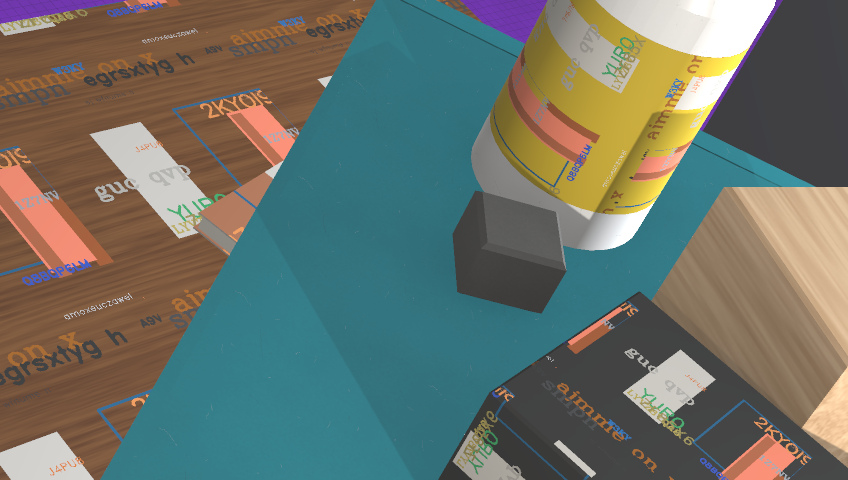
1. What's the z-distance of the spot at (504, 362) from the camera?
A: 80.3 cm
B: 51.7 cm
B
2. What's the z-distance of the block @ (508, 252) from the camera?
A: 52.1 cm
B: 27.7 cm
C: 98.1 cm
A
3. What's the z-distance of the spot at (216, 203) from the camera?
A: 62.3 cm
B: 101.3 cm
B
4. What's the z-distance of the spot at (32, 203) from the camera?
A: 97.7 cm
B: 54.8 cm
A
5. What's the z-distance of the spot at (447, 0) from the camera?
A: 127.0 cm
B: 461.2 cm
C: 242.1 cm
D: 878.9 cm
A
